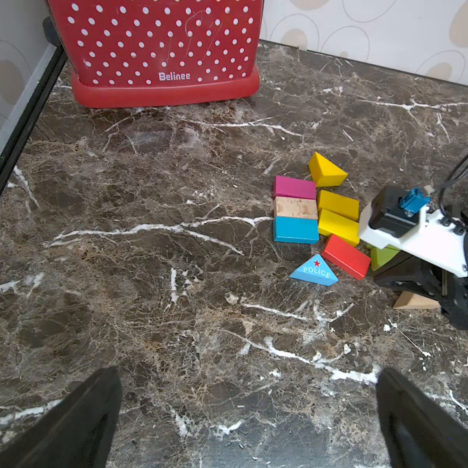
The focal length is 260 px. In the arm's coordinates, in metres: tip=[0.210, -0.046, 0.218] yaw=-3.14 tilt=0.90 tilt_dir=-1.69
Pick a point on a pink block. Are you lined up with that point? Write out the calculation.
Pink block: pixel (291, 187)
Spot straight below the gripper: (217, 367)
Error right in the image ≈ 0.096 m
Error up in the image ≈ 0.218 m
Image right, in the arm's axes = (cos(yaw), sin(yaw)) = (cos(-3.14), sin(-3.14)) = (-1.000, -0.002)
Image up, in the arm's axes = (-sin(yaw), cos(yaw)) = (0.002, -1.000)
Move = error right · image right + error up · image up = 0.096 · (-1.000, -0.002) + 0.218 · (0.002, -1.000) = (-0.096, -0.218) m
Target = tip + move = (0.210, -0.046) + (-0.096, -0.218) = (0.114, -0.264) m
Distance to move = √((-0.096)² + (-0.218)²) = 0.238 m
Lined up (within 0.02 m)? 0.238 ≥ 0.02, so no
